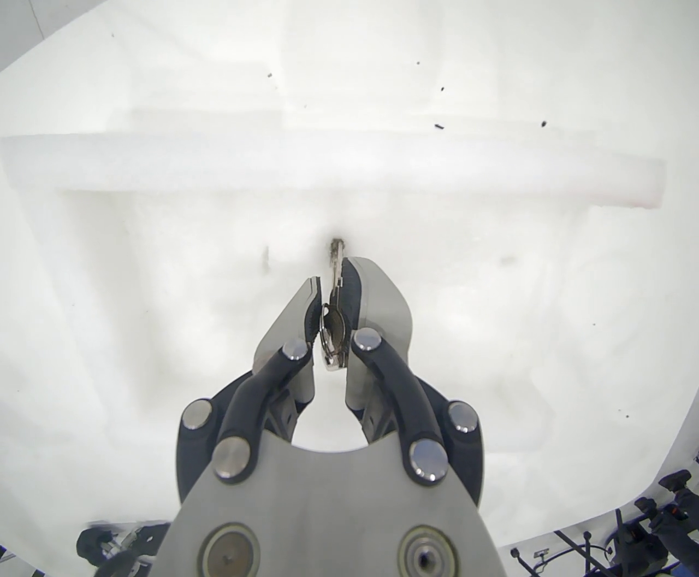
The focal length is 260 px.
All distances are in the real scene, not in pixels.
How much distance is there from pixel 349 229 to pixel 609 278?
17.5cm

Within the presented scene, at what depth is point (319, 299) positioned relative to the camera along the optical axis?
115 mm

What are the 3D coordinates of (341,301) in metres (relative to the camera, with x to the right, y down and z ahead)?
(0.001, 0.009, 0.110)

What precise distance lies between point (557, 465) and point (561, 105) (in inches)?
12.84

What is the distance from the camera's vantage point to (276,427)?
0.244ft

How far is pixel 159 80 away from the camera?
0.382ft

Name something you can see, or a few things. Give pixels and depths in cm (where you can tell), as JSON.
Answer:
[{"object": "foam block", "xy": [327, 165], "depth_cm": 13.0}, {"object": "key", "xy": [336, 256]}]

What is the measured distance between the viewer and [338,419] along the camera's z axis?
0.205m

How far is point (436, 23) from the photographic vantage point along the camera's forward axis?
0.358 ft

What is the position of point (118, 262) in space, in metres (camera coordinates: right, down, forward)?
(-0.130, -0.010, 0.151)

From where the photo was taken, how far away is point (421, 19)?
4.28 inches

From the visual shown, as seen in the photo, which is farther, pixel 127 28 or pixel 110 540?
pixel 110 540

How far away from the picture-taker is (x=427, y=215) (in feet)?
0.445

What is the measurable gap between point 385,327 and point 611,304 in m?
0.191

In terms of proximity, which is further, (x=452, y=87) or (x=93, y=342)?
(x=93, y=342)

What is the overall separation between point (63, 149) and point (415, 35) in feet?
0.608

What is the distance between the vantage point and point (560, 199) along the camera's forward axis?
0.131 metres
